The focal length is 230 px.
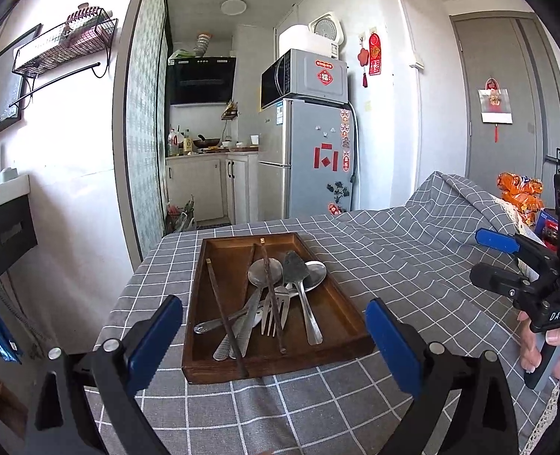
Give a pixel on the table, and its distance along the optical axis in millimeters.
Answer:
[311,414], 131 millimeters

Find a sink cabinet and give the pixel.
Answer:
(2, 225)

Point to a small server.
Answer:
(293, 266)

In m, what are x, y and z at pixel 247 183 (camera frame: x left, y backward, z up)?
(0.198, -1.391, 0.274)

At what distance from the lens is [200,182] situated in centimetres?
208.0

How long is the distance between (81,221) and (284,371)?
75.1 centimetres

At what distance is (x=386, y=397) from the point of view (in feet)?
0.454

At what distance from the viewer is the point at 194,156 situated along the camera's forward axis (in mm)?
2001

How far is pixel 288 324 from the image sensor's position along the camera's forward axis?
22.5 centimetres

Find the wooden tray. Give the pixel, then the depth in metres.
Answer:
[349, 314], 0.225 metres

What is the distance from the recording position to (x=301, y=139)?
0.967 meters

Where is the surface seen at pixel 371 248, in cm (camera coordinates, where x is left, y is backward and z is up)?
(-18.0, -42.4, -4.0)

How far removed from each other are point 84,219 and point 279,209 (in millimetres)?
824

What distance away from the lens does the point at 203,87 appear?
6.850 ft

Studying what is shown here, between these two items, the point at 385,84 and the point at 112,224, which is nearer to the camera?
the point at 112,224

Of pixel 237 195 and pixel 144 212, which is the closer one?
pixel 144 212

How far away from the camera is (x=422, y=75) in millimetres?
804

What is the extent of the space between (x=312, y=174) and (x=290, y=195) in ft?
0.473

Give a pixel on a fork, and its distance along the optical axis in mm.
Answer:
(283, 293), 248 mm

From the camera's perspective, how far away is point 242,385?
15.7 centimetres

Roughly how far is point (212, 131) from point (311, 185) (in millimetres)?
1820

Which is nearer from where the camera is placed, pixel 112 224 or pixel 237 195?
pixel 112 224
